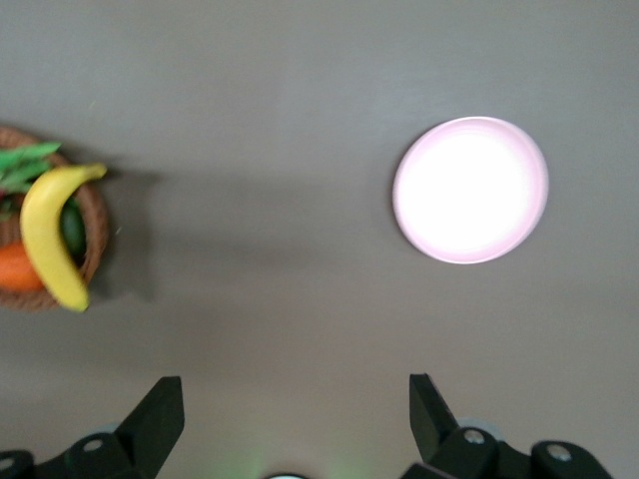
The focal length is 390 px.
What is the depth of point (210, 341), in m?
0.612
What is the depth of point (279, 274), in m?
0.579
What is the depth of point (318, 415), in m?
0.636
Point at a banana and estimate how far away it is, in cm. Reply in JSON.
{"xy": [45, 200], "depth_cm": 45.6}
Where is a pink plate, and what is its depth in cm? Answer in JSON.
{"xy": [471, 187], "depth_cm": 52.4}
